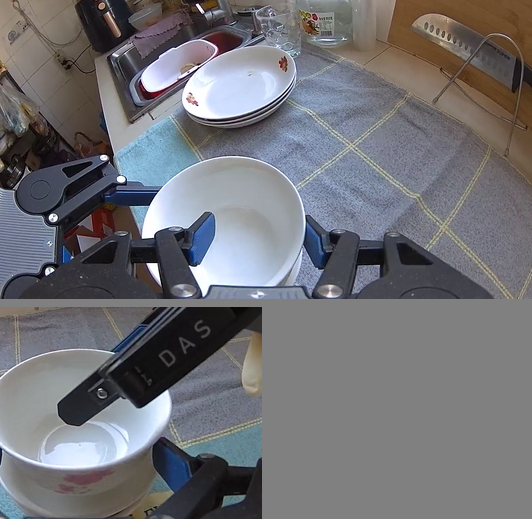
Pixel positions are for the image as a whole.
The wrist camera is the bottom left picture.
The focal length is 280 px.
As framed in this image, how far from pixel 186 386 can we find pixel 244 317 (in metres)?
0.26

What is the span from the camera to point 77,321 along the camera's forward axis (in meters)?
0.42

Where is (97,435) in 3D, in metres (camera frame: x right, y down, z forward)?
(-0.022, 0.015, 0.185)

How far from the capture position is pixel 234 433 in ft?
0.98

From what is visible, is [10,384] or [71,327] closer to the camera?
[10,384]

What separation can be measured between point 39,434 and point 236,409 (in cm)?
23.8

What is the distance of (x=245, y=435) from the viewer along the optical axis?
0.30m

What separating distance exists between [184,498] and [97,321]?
396mm

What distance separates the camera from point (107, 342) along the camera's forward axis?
1.287 ft

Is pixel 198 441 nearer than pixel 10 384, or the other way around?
pixel 10 384

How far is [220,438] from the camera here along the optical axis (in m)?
0.29

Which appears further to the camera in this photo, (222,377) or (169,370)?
(222,377)

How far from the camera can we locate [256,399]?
340 millimetres

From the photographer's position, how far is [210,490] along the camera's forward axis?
85 millimetres

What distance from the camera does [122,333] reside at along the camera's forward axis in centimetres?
41.4

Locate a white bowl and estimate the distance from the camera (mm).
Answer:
(28, 407), 176 mm

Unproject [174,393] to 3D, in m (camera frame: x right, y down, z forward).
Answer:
(0.051, -0.022, 0.331)

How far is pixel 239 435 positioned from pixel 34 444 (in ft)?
0.72
